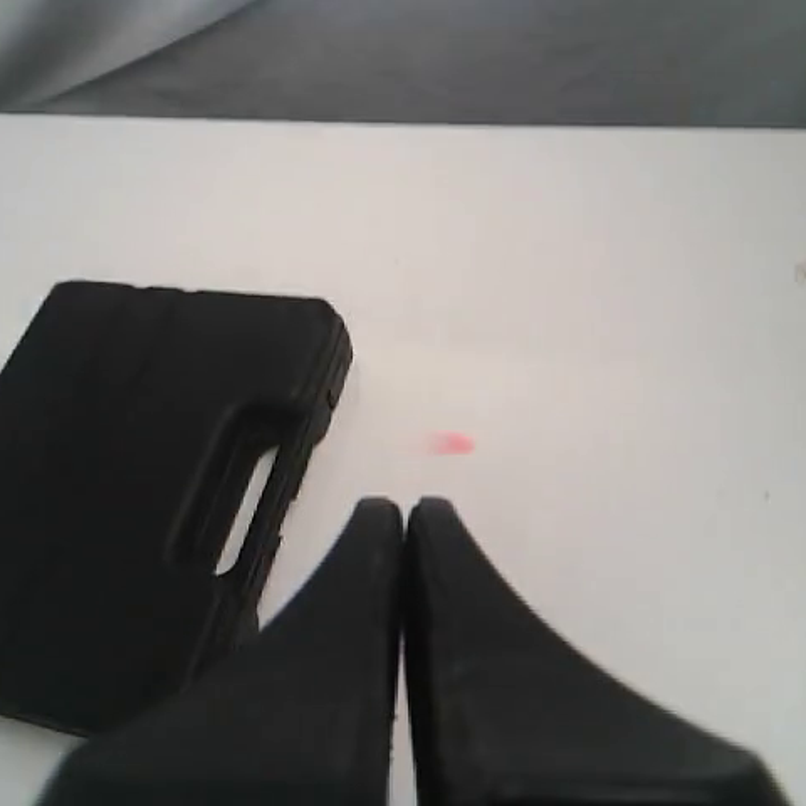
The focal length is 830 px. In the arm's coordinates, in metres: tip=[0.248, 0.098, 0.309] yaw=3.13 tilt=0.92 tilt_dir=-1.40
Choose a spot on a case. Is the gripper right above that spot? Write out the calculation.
Case: pixel (111, 487)
Spot straight below the gripper: (536, 794)
Gap right in the picture ≈ -0.230 m
Gap up in the picture ≈ 0.157 m
Picture right, in the arm's axes = (cos(yaw), sin(yaw)) = (cos(3.13), sin(3.13)) = (-1.000, 0.012)
Picture up, in the arm's axes = (-sin(yaw), cos(yaw)) = (-0.012, -1.000)
Move = gap right * picture right + gap up * picture up = -0.230 * (-1.000, 0.012) + 0.157 * (-0.012, -1.000) = (0.228, -0.160) m
Goal = tip + move = (0.248, 0.098) + (0.228, -0.160) = (0.476, -0.062) m
Distance to move = sqrt(0.228^2 + (-0.160)^2) = 0.279 m
Lined up (within 0.02 m)? 0.279 >= 0.02, so no
